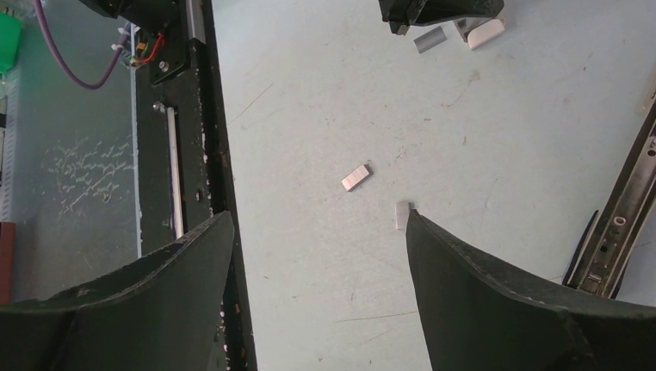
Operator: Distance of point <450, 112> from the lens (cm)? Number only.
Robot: 31.7
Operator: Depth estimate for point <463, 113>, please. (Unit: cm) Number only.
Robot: 31.1
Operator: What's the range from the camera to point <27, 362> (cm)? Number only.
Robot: 4.9
